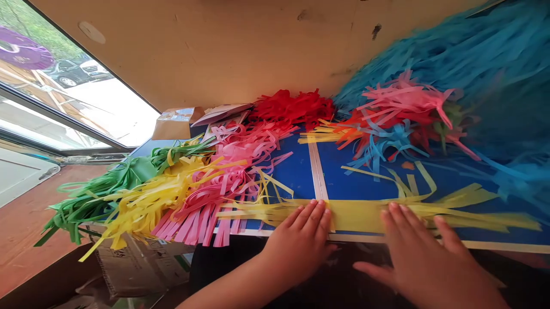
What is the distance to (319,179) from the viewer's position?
0.285 metres

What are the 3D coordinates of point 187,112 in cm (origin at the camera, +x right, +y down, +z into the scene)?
(-32.8, -20.4, 49.2)

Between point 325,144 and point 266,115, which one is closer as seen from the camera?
point 325,144

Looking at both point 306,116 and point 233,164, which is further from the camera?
point 306,116

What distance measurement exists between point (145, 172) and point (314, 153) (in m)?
0.454

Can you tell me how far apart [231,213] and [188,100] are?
68.1 cm

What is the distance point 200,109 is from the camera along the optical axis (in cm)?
53.4

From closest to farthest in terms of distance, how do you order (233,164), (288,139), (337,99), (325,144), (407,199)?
1. (407,199)
2. (233,164)
3. (325,144)
4. (288,139)
5. (337,99)

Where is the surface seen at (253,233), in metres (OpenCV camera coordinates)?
(-0.042, 0.175, 0.226)

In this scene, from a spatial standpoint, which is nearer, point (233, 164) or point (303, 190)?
point (303, 190)

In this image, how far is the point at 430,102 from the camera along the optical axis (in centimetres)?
24.4

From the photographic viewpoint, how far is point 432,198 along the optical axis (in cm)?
21.7

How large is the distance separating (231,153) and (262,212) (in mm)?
194

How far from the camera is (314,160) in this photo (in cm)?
32.5

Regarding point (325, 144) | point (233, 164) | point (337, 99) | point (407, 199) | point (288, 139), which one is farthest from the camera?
point (337, 99)

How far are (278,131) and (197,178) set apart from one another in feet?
0.873

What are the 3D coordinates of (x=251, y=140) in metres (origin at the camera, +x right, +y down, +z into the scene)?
(-0.073, -0.052, 0.372)

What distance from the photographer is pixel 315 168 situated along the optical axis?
30.8 cm

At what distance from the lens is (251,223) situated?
240mm

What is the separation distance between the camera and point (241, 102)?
594 mm

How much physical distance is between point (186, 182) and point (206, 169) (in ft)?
0.171

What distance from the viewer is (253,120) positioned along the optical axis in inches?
19.91

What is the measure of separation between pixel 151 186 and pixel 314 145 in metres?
0.423
